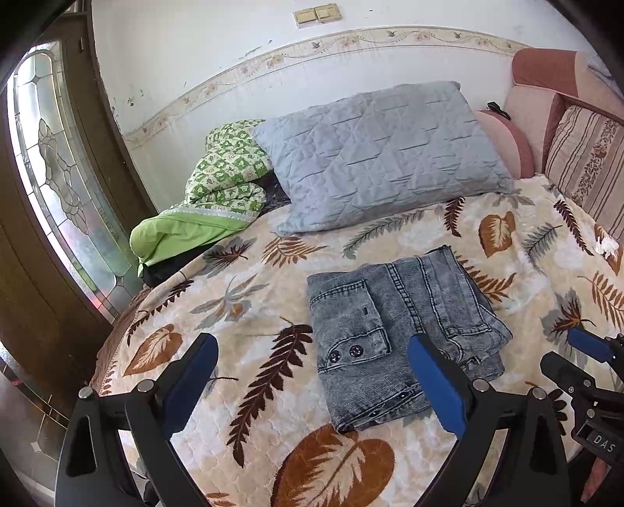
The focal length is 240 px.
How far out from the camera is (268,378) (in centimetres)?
29.5

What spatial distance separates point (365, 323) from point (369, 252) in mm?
224

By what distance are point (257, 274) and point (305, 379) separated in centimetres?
26.5

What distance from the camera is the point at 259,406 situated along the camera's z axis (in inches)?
10.31

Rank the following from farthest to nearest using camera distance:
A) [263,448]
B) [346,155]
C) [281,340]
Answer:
[346,155], [281,340], [263,448]

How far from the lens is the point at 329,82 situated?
0.71 meters

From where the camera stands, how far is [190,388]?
0.08 m

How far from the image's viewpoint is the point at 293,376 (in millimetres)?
290

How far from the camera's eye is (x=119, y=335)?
17.66 inches

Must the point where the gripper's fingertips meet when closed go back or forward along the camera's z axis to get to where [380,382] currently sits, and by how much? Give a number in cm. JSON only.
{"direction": "forward", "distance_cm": 6.4}

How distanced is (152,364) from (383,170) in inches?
25.27

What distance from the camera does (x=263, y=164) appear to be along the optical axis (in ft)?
2.16

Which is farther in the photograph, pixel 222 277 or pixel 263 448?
pixel 222 277

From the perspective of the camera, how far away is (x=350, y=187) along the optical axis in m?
0.52

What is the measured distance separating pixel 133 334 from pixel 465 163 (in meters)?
0.89

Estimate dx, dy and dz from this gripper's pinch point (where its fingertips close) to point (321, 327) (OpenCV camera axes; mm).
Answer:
(13, 37, 153)

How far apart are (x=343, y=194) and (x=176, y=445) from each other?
1.870 feet

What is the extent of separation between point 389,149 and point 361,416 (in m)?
0.55

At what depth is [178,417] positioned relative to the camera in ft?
0.21

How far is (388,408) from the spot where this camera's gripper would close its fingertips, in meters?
0.14

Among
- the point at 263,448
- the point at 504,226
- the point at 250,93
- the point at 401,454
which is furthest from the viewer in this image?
the point at 250,93

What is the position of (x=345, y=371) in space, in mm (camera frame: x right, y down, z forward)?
(36, 107, 229)

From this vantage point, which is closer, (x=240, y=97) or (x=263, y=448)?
(x=263, y=448)

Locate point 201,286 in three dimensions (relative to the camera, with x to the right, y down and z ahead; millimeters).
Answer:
(-263, 43, 530)

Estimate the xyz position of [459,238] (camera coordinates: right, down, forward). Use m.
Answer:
(0.299, -0.059, 0.415)

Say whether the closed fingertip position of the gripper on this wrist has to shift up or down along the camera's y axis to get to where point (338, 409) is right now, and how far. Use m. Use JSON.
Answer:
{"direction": "down", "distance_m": 0.101}

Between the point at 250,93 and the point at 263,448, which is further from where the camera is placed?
the point at 250,93
